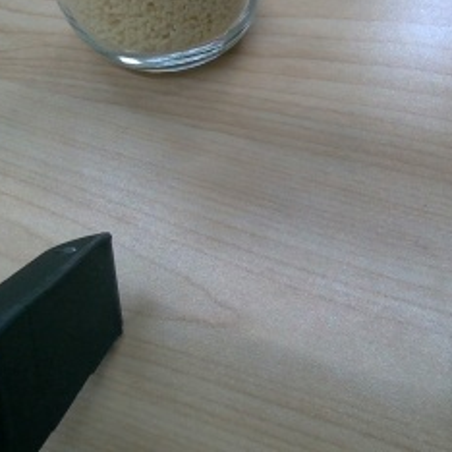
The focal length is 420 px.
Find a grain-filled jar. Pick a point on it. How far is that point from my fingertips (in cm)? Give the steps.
Where the fingertips would meet: at (320, 244), depth ≈ 11.2 cm
Grain-filled jar: at (161, 29), depth ≈ 11.1 cm
Forward = object depth - fingertip depth = 11.1 - 11.2 = -0.1 cm
Right of the fingertips ≈ -4.2 cm
Down from the fingertips ≈ -5.7 cm
Straight-line distance = √(forward² + right² + down²) = √((-0.1)² + (-4.2)² + (-5.7)²) = 7.1 cm
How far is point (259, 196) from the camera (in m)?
0.111
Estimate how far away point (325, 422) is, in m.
0.087
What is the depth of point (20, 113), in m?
0.125
